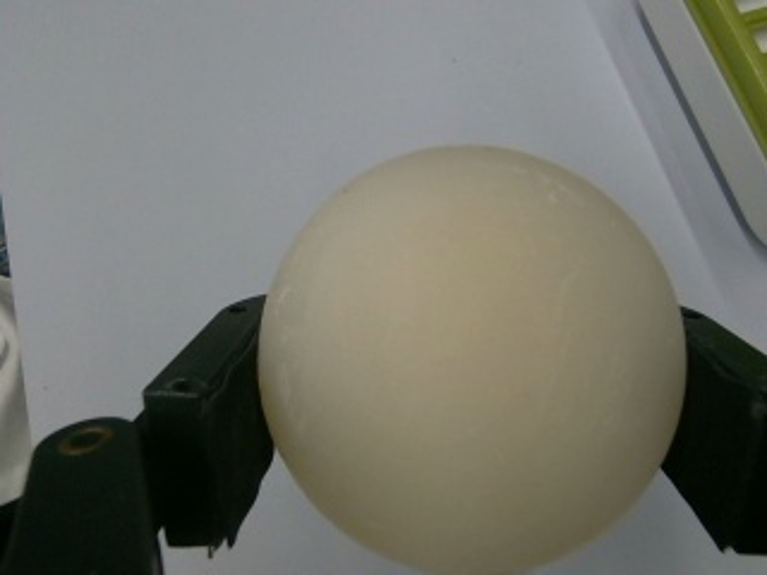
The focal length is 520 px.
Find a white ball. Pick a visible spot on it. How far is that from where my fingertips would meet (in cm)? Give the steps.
Where the fingertips would meet: at (445, 317), depth ≈ 11.2 cm
White ball: at (473, 329), depth ≈ 6.7 cm
Ahead = object depth - fingertip depth = 6.7 - 11.2 = -4.5 cm
Right of the fingertips ≈ 0.0 cm
Down from the fingertips ≈ -0.1 cm
Total distance = √(ahead² + right² + down²) = √((-4.5)² + 0.0² + (-0.1)²) = 4.5 cm
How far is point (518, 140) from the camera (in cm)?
18.7
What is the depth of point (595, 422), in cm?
6.7
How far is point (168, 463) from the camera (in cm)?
6.5
